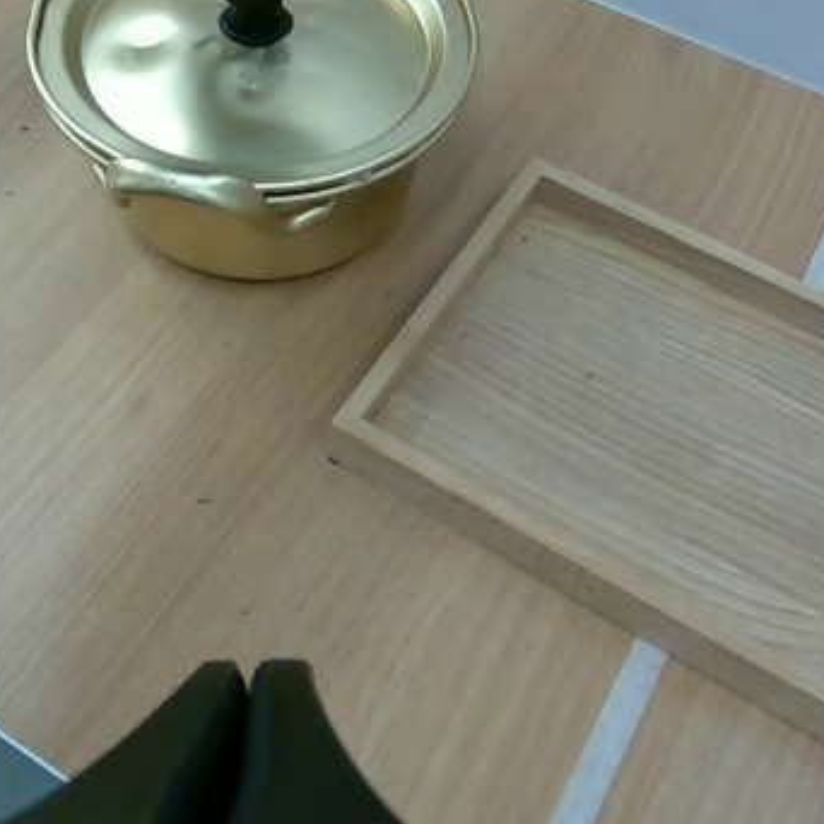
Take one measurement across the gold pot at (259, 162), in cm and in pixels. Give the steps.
Physical span ≈ 15.9 cm
Edges: (76, 142), (472, 22)
Span in the image = √((472 - 76)² + (142 - 22)²) = 414 px
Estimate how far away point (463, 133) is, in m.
0.44
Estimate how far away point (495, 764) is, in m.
0.29
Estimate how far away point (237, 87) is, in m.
0.34
